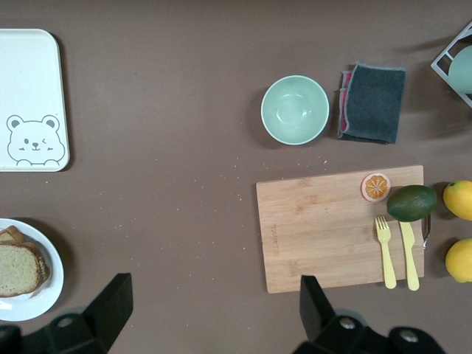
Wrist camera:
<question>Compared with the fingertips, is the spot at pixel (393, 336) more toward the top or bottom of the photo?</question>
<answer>bottom</answer>
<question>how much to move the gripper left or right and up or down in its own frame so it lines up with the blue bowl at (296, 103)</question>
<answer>12.5 centimeters right; 15.6 centimeters up</answer>
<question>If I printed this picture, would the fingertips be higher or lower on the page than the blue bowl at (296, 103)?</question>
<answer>lower</answer>
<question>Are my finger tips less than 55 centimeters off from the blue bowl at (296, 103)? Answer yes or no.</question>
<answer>yes</answer>
